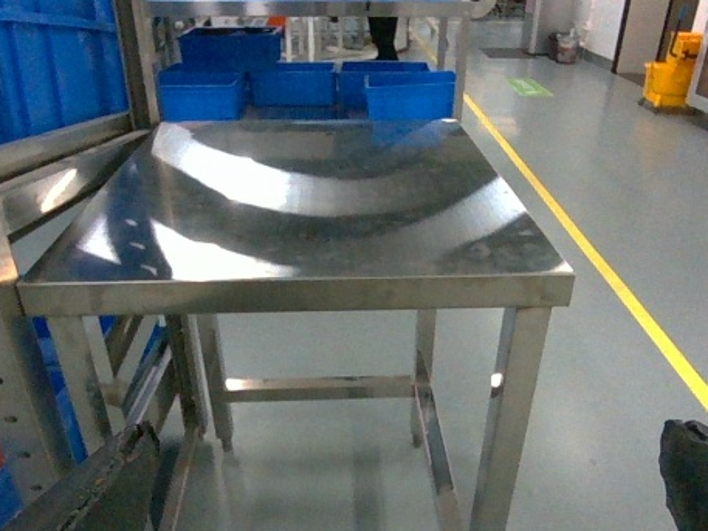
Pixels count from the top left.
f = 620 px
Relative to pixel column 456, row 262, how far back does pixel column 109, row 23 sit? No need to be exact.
Approx. 45 cm.
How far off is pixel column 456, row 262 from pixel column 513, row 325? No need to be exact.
Approx. 9 cm.
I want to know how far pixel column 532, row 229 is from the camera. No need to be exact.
Approx. 71 cm.
